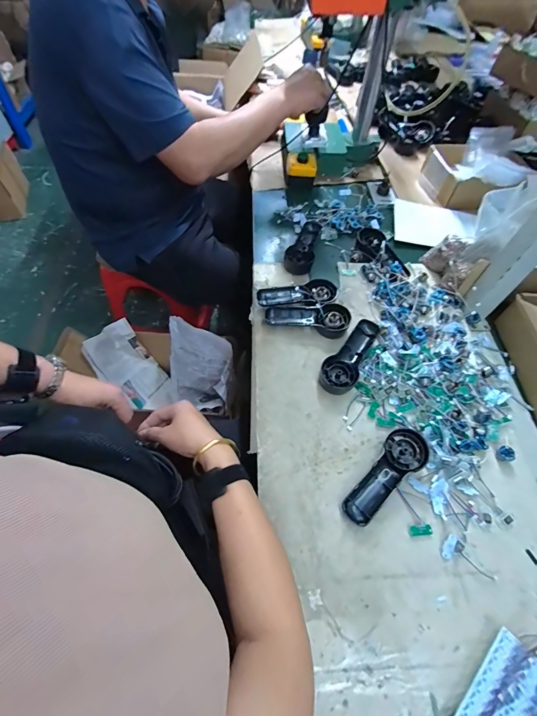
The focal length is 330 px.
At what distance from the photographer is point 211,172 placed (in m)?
0.72

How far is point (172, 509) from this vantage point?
424 mm

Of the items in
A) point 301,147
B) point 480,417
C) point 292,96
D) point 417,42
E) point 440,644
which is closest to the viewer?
point 440,644

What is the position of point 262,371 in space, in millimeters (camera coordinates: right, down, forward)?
(-10, 23, 553)

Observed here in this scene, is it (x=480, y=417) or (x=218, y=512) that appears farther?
(x=480, y=417)

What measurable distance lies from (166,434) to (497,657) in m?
0.46

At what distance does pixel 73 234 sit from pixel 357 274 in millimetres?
1676

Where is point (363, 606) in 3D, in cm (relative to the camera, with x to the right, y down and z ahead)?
(11.2, 29.6, 39.5)

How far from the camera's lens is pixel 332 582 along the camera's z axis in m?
0.40

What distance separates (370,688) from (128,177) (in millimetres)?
963

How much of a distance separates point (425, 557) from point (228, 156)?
0.80 meters

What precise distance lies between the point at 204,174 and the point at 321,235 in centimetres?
28.4

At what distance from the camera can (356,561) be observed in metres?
0.42

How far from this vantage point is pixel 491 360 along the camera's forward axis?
0.58 meters

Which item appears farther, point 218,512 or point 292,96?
point 292,96

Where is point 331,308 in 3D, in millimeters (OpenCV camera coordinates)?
(113, -90, 597)

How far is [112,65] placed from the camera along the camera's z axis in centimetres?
61.4

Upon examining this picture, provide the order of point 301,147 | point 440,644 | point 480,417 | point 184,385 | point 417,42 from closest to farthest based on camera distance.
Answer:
point 440,644, point 480,417, point 301,147, point 184,385, point 417,42

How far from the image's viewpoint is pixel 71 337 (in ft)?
3.00

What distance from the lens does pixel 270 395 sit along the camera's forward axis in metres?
0.54

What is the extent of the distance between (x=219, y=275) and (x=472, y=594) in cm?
91.4

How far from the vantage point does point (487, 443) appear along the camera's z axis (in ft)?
1.64

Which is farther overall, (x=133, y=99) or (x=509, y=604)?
(x=133, y=99)
